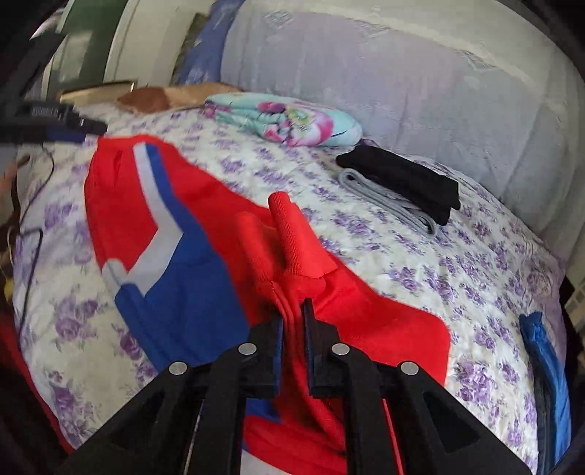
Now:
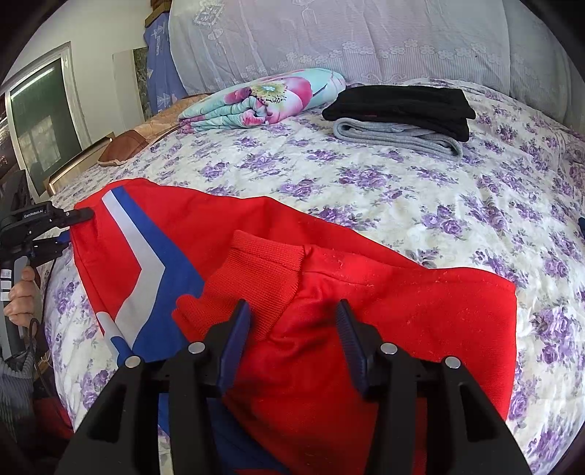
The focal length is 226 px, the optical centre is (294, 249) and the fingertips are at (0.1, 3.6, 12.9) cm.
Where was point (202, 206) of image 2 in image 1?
[224, 193]
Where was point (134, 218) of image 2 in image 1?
[159, 179]
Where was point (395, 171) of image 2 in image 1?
[378, 229]
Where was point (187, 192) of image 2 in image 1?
[211, 175]
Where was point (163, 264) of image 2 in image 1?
[181, 231]
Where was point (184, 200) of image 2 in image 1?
[208, 181]
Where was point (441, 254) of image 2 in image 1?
[397, 299]
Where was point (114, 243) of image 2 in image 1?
[133, 193]
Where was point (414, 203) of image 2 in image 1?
[387, 258]
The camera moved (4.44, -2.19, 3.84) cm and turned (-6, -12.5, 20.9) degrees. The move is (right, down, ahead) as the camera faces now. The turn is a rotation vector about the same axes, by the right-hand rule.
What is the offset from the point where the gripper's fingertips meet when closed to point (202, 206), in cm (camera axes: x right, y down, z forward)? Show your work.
Match in image 1: (224, 193)
Lens distortion: small
Without the rotation = (224, 193) rotated by (6, 12.5, -20.9) degrees = (254, 191)
Shift in x = 254 - 202 = 52 px
Pixels from centre = 254 - 294 = -40 px
Depth = (focal length * move right - pixels from centre * move ahead) / shift = (226 * 4.44 - (-40) * 3.84) / 52 = (1003.44 - (-153.6)) / 52 = 1157.04 / 52 = 22.3 cm
Right of the camera ≈ -9.7 cm
Down from the camera ≈ -4.5 cm
From the fingertips = (right, down, depth) - fingertips = (-9.7, -4.5, 22.3) - (0.1, 3.6, 12.9) = (-9.8, -8.1, 9.4) cm
Between the fingers? no
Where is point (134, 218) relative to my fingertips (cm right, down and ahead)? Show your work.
Match in image 1: (159, 179)
Lens distortion: too large to triangulate
Estimated depth ≈ 20.4 cm
Right of the camera ≈ -17.8 cm
Down from the camera ≈ -3.4 cm
From the fingertips = (right, down, depth) - fingertips = (-17.8, -3.4, 20.4) - (0.1, 3.6, 12.9) = (-17.9, -7.0, 7.5) cm
Between the fingers? no
